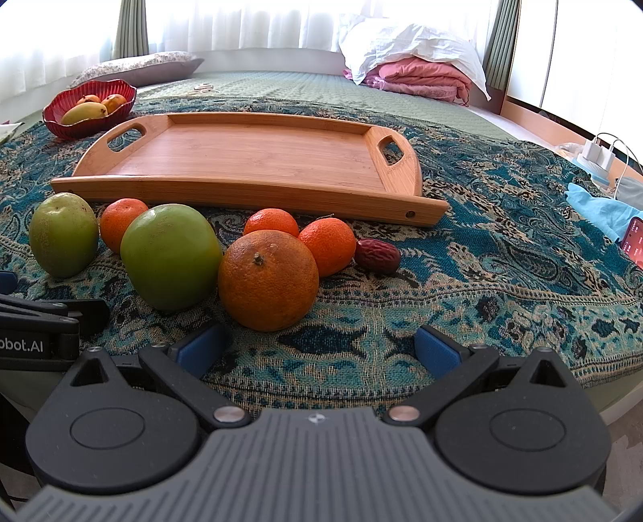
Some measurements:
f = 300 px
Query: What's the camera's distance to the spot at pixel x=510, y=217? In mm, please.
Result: Along the camera's viewing axis, the spot at pixel x=510, y=217 is 293 millimeters out.
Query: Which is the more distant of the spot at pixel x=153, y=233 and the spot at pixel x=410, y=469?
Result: Looking at the spot at pixel x=153, y=233 and the spot at pixel x=410, y=469, the one further back is the spot at pixel x=153, y=233.
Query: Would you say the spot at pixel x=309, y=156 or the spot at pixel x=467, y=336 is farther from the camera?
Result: Comparing the spot at pixel x=309, y=156 with the spot at pixel x=467, y=336, the object at greater depth is the spot at pixel x=309, y=156.
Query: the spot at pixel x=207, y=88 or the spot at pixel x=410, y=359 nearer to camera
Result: Of the two, the spot at pixel x=207, y=88 and the spot at pixel x=410, y=359, the one nearest the camera is the spot at pixel x=410, y=359.
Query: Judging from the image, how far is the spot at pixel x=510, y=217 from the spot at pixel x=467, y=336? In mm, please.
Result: In the real scene, the spot at pixel x=510, y=217 and the spot at pixel x=467, y=336 are separated by 219 millimeters, point to point.
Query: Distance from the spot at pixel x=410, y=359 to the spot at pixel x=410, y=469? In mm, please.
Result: Taking depth into account, the spot at pixel x=410, y=469 and the spot at pixel x=410, y=359 are 104 millimeters apart.
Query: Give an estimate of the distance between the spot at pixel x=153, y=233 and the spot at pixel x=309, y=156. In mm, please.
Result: A string stretched from the spot at pixel x=153, y=233 to the spot at pixel x=309, y=156 would measure 230 millimeters.
